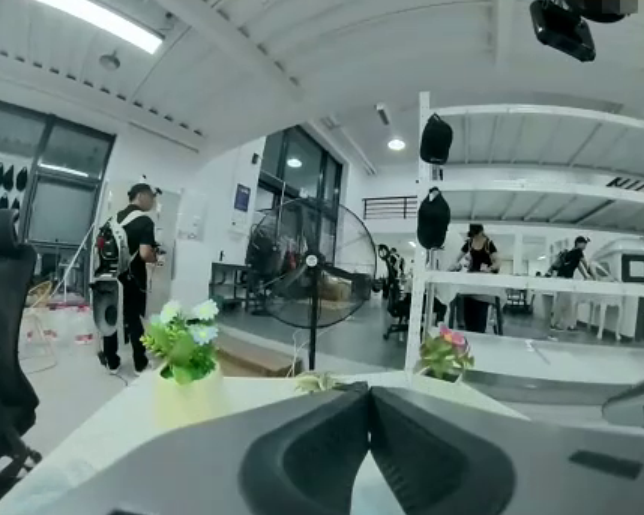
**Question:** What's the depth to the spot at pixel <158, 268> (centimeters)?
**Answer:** 247.0 cm

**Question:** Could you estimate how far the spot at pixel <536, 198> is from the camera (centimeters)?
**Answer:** 77.2 cm

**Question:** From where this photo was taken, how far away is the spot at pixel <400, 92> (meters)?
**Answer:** 1.699 m

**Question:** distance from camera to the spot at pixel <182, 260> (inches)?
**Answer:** 107.0 in

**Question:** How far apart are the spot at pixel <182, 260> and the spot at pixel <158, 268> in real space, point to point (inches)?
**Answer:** 12.4 in

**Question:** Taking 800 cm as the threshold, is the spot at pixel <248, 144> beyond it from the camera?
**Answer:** No

